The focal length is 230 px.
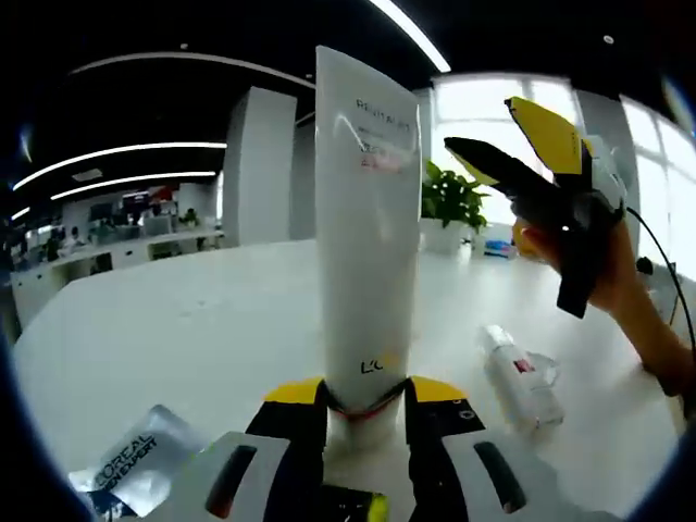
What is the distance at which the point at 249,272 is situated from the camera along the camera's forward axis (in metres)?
0.480

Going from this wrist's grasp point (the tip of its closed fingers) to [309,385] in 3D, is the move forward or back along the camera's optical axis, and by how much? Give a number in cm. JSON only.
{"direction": "back", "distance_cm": 2.8}

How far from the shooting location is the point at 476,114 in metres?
1.767

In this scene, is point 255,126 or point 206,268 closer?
point 206,268

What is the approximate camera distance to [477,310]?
30.6 centimetres

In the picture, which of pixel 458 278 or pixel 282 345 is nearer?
pixel 282 345

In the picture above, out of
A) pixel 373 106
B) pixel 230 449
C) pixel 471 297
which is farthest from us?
pixel 471 297

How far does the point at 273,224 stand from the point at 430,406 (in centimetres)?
279.1

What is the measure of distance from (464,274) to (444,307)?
249 millimetres

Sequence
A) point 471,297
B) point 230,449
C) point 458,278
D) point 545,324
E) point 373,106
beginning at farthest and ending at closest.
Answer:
point 458,278 > point 471,297 > point 545,324 > point 373,106 > point 230,449

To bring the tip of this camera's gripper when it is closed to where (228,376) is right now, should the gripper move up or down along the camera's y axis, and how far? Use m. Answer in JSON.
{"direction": "down", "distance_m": 0.033}

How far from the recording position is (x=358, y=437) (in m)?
0.098

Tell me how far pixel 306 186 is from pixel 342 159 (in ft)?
12.113

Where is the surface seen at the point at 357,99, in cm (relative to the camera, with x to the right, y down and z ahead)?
(-0.1, -6.1, 6.3)

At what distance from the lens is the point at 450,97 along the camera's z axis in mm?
1875

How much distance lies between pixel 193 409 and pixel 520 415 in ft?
0.699

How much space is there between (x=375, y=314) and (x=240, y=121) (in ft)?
9.867

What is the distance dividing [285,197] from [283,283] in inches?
99.86

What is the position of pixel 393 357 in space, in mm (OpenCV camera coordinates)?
(14, 35, 92)

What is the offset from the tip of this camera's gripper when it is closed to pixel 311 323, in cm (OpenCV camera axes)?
(-5.3, 0.6, 13.6)

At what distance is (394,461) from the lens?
94mm

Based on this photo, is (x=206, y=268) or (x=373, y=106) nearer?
(x=373, y=106)

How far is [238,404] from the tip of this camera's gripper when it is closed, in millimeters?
92

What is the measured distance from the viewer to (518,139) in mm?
1579

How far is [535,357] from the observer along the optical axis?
0.175 m

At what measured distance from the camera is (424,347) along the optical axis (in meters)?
0.216

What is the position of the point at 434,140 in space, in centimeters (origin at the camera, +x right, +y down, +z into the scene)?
(82.3, -147.4, 213.8)
